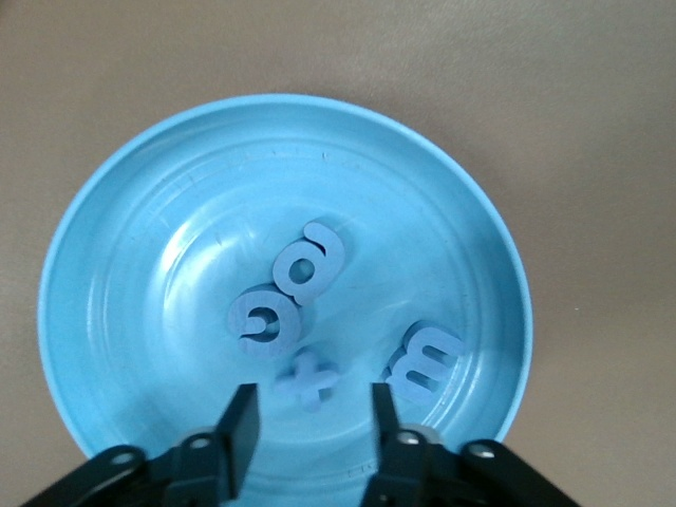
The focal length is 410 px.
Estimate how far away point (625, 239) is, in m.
0.18
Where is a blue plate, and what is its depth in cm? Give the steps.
Pixel: (138, 244)
Opposite edges: (38, 300), (530, 300)
Size in pixels = 530 − 38 = 492 px
True size ≈ 19.2 cm
Depth = focal length × true size / size in pixels = 410 × 19.2 / 492 = 16.0 cm
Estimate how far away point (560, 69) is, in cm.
16.7
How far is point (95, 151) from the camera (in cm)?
17.5
